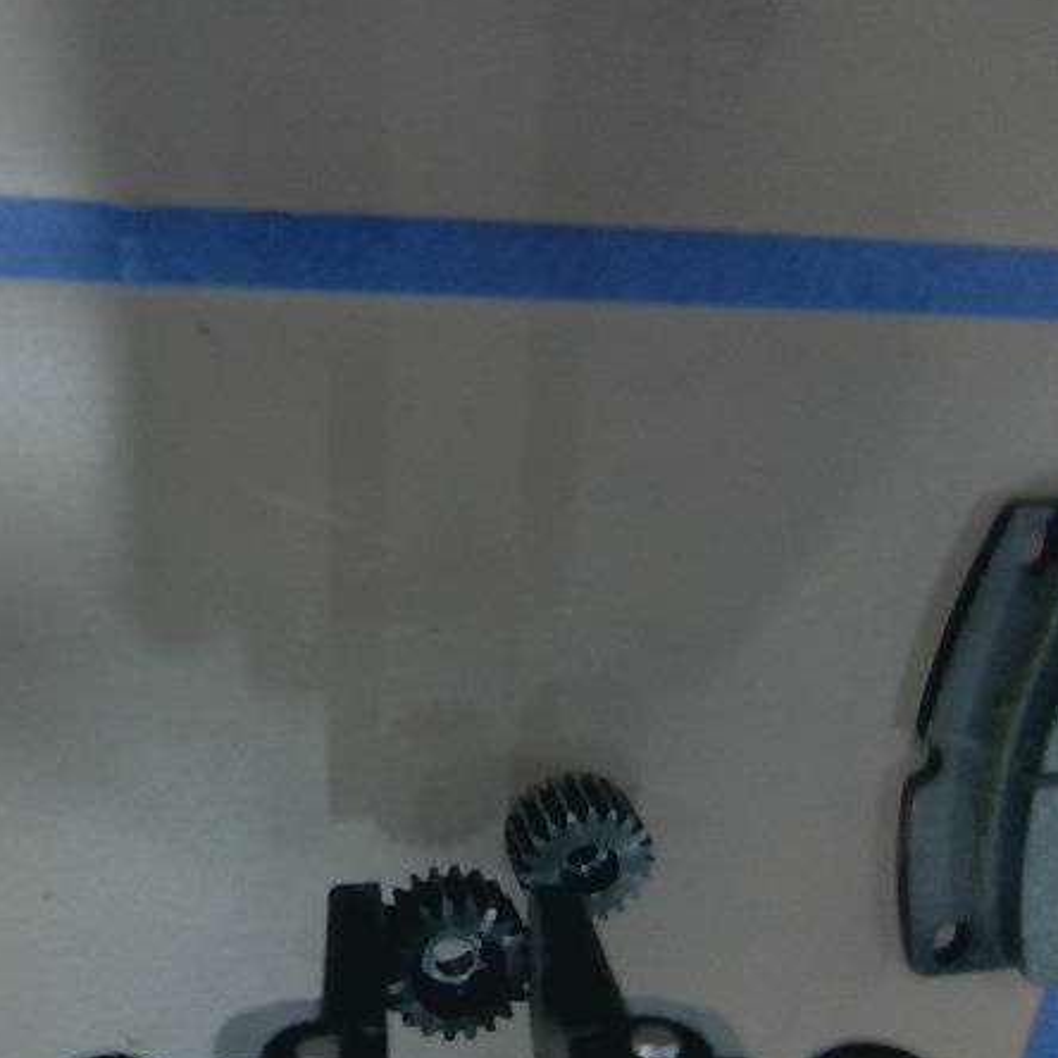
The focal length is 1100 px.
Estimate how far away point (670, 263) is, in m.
0.15
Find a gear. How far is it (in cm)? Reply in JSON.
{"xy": [577, 832], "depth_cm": 16.9}
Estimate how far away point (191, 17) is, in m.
0.13
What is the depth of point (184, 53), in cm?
13.4
